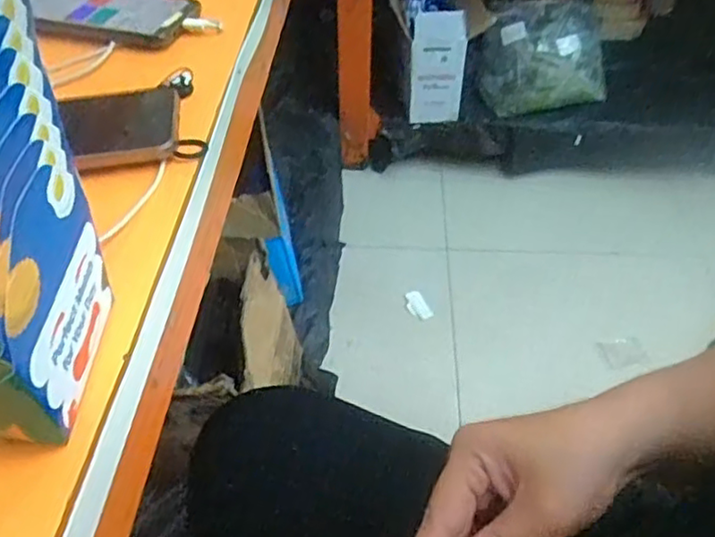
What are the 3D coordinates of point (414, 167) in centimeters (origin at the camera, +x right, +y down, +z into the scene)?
(14.5, -25.5, 164.6)

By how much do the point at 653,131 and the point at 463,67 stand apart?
18.46 inches

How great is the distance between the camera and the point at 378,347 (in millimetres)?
1421

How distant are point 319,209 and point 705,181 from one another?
945mm

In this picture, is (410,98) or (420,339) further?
(410,98)

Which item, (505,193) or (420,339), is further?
(505,193)

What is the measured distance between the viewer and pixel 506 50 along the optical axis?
1.489 m

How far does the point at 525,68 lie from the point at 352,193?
500mm

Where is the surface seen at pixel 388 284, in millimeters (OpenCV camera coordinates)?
(71, 35, 1472)

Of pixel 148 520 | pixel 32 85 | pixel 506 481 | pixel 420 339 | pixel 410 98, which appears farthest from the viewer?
pixel 410 98

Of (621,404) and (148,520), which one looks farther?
(148,520)

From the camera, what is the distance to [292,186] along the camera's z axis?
1473mm

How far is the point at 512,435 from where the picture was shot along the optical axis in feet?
1.049

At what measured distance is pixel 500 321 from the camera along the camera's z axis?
1495 mm

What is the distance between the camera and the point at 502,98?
1.544m

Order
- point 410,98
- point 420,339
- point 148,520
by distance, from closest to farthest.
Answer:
point 148,520, point 420,339, point 410,98

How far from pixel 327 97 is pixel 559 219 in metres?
0.659

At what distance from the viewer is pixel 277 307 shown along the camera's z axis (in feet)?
3.386

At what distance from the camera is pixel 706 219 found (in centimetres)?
155.8

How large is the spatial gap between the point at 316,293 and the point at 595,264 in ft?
2.256

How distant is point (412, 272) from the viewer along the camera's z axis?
1495 mm

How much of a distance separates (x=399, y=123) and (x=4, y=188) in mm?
1471

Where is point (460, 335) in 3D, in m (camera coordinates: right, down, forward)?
(0.232, 0.150, 1.469)
